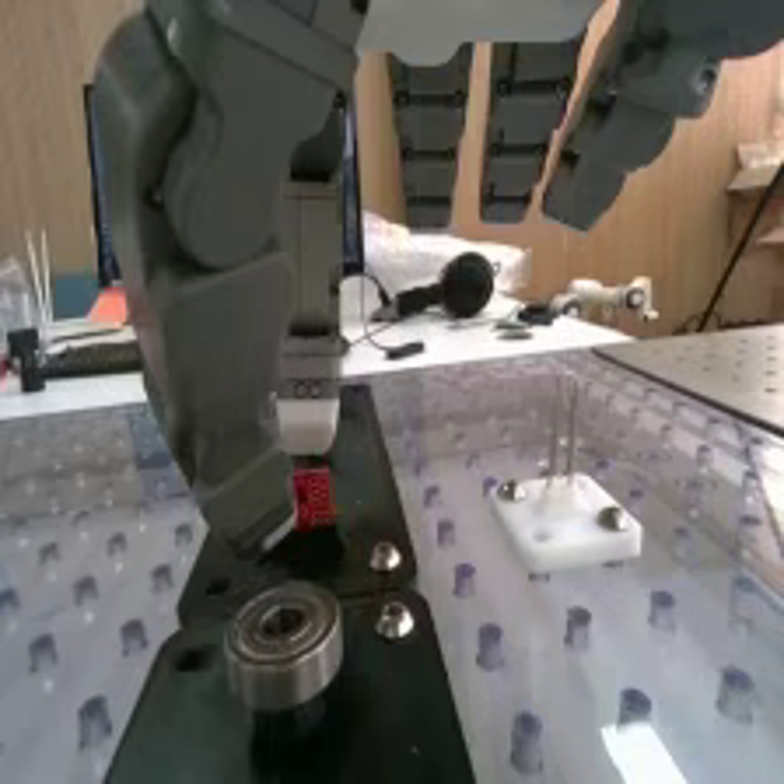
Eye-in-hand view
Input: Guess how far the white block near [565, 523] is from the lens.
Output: 15 cm
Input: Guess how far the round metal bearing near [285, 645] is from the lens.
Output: 9 cm
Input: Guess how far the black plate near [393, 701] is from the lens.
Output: 10 cm
